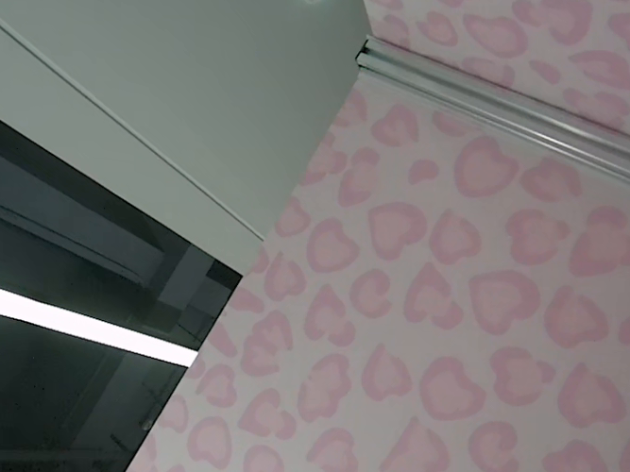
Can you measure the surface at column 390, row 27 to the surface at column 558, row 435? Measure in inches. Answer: Around 19.6 in
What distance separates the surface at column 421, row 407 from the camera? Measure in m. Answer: Around 0.809 m
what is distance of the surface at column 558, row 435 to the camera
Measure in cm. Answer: Around 76.1 cm
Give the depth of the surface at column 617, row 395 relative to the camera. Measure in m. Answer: Around 0.759 m
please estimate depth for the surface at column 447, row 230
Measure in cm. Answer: Around 86.0 cm
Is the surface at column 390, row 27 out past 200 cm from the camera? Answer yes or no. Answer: No
